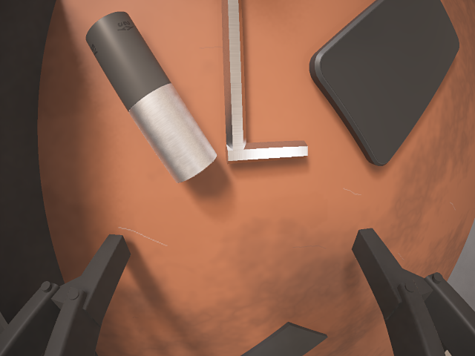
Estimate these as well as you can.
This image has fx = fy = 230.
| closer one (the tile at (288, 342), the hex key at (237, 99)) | The hex key. |
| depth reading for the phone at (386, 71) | 88mm. |
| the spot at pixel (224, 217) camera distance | 102mm. |
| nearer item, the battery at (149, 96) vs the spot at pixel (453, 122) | The battery at (149, 96). |
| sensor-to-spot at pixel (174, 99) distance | 70mm. |
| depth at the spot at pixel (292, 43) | 85mm. |
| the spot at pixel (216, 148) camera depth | 92mm. |
